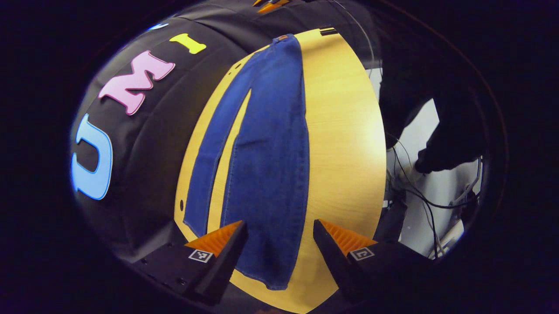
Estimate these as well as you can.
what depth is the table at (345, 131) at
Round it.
18 cm
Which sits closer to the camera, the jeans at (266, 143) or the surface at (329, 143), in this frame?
the surface at (329, 143)
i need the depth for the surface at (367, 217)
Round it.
13 cm
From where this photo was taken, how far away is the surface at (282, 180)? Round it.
21 cm
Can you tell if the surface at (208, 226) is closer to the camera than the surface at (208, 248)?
no
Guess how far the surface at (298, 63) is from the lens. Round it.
29 cm
